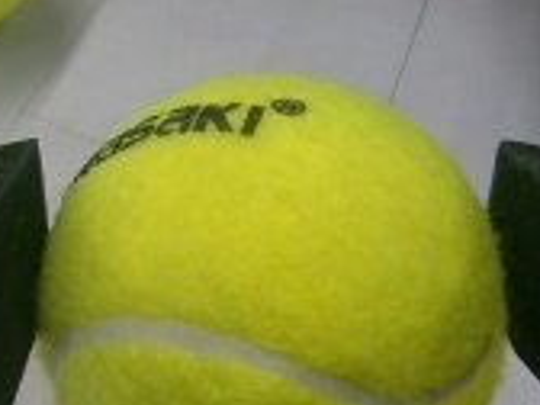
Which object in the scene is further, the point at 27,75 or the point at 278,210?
the point at 27,75

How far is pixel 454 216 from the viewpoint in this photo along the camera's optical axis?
8.7 cm

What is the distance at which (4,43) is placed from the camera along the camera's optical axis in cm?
19.8

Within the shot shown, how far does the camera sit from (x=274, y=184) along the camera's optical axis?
82mm

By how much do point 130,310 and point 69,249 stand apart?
0.050 ft

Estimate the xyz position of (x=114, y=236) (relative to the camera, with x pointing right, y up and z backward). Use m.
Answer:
(-0.019, -0.004, -0.084)

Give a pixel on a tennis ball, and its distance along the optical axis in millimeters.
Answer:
(271, 306), 76 millimeters

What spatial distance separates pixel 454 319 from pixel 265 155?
0.029 m

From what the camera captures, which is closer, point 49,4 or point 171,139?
point 171,139

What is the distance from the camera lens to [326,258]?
7.8 centimetres

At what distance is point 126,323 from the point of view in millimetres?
81

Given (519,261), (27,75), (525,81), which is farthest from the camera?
(525,81)

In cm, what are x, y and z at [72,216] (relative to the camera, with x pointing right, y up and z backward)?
(-2.6, -0.2, -9.1)

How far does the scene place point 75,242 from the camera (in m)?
0.089

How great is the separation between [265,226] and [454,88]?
0.526 feet

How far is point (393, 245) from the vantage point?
81 mm

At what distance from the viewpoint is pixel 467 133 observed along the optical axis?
0.215 m
